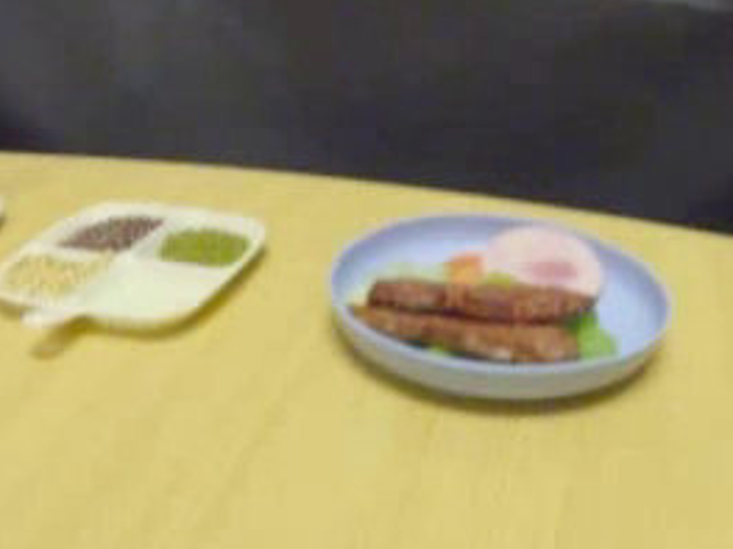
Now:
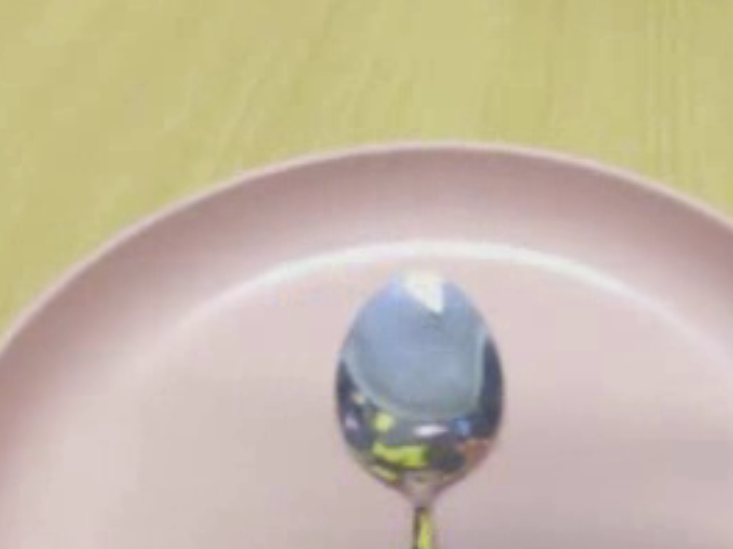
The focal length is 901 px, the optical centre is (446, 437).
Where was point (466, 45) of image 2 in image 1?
[344, 477]
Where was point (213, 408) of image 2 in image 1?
out of view
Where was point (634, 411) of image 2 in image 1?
out of view
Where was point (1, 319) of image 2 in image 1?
out of view
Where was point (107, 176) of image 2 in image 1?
out of view
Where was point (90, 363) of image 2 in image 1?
out of view
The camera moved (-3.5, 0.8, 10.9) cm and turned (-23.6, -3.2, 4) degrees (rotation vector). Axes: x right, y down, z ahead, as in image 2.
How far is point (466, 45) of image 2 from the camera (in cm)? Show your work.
Same point in image 1: (344, 477)
Lens distortion: too large to triangulate
Depth by eye ≈ 27.3 cm
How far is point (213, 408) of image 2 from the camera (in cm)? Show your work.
Same point in image 1: out of view, so can't triangulate
Depth by eye ≈ 18.7 cm
